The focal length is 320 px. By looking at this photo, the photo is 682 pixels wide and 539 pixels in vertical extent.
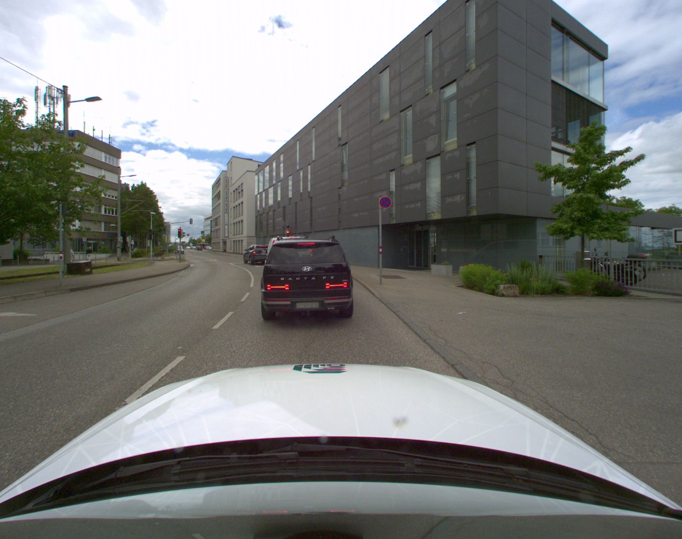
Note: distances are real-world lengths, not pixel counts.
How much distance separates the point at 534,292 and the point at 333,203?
17577mm

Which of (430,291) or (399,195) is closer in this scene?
(430,291)

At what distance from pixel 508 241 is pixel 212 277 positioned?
49.7 feet

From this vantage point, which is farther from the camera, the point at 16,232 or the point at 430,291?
the point at 16,232

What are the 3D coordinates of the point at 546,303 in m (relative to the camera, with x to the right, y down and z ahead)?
(5.01, 0.80, 8.39)

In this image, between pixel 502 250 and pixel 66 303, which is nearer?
pixel 66 303

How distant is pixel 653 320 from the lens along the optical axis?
677 centimetres

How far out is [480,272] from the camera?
1035 centimetres

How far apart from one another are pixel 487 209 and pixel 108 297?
1457 centimetres

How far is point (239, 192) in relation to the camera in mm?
58144

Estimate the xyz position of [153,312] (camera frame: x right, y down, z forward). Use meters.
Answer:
(-4.61, 1.04, 7.56)

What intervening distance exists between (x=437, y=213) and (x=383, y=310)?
1044cm

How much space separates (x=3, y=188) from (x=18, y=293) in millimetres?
3657

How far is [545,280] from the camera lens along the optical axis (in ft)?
35.4

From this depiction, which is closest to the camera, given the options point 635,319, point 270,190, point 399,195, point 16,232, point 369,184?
point 635,319

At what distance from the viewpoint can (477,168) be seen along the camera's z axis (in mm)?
14038

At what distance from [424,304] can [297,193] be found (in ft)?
88.5

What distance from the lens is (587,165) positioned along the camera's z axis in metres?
10.3

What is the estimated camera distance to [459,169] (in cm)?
1478

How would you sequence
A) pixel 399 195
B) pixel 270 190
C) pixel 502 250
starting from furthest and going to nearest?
pixel 270 190, pixel 399 195, pixel 502 250

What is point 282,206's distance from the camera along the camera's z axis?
36.7 metres

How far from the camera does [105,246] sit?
58347mm

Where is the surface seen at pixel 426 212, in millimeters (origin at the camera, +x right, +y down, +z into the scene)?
(4370, -2948, 16827)
